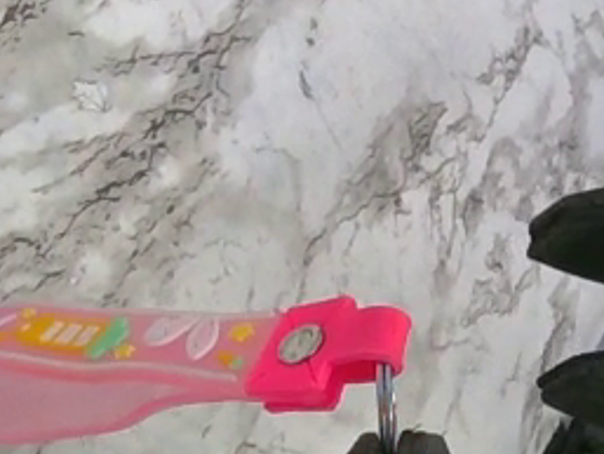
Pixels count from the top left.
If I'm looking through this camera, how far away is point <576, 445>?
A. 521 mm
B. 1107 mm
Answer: A
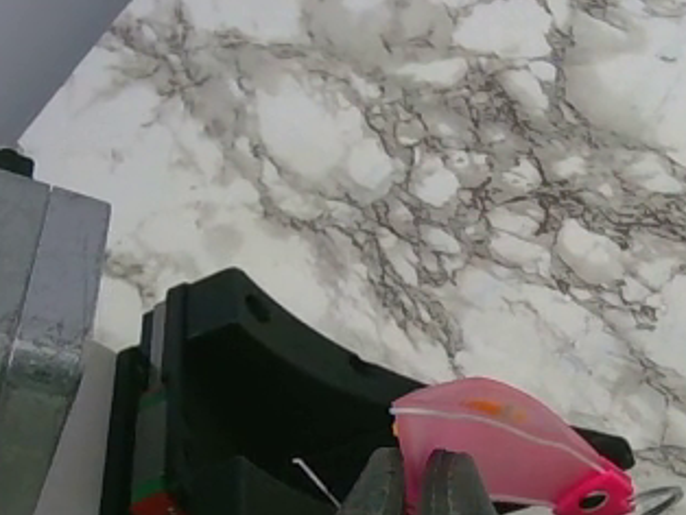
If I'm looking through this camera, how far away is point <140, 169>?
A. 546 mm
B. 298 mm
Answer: A
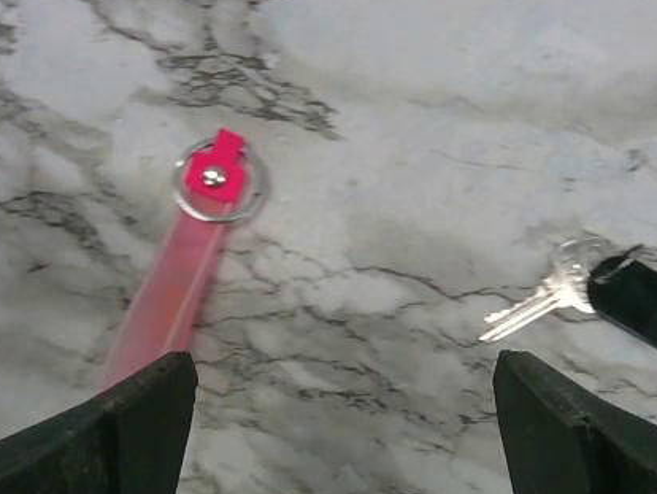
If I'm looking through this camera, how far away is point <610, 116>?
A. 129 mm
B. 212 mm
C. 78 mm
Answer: B
